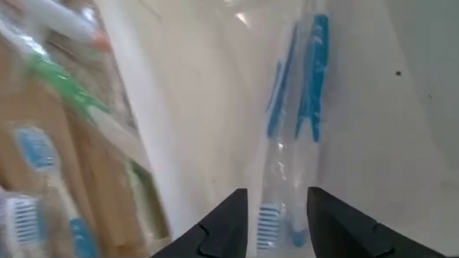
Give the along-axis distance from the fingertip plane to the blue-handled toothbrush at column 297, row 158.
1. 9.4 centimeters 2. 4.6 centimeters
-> 2. 4.6 centimeters
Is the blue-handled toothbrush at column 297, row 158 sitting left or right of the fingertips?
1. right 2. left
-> 1. right
